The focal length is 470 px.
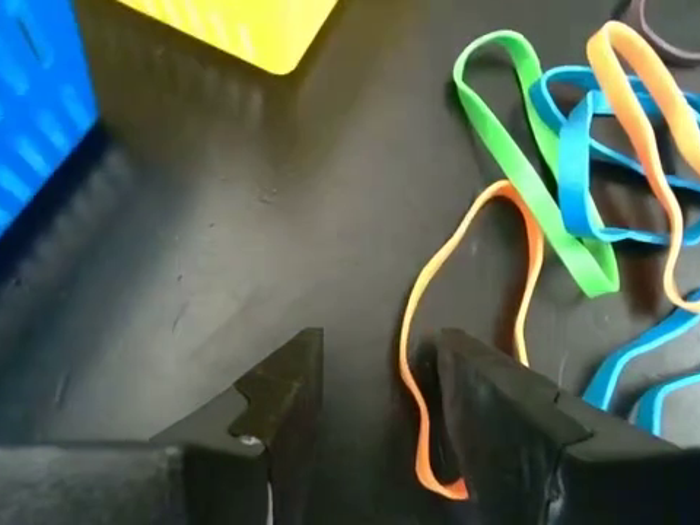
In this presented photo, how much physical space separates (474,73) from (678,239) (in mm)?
70

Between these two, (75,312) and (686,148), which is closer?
(75,312)

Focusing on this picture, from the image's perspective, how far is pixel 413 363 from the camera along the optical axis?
0.370 feet

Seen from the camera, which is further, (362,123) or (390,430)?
(362,123)

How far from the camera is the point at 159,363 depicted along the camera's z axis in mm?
106

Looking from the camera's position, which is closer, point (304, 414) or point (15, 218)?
point (304, 414)

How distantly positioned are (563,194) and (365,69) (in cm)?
6.4

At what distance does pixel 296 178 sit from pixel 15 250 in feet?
0.226

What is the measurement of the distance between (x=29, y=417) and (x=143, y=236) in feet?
0.152

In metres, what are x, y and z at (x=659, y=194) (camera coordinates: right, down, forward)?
(0.080, -0.018, 0.123)

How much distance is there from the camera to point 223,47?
12.2cm

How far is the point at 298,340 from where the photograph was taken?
0.318 feet

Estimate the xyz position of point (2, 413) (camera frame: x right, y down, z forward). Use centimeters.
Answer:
(-7.5, 3.3, 9.9)

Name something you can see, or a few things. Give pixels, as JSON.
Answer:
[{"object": "orange band", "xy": [413, 363]}]

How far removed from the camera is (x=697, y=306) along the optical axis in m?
0.118

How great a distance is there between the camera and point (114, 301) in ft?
0.355

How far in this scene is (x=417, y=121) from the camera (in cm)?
13.1

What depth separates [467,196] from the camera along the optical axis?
12.6cm
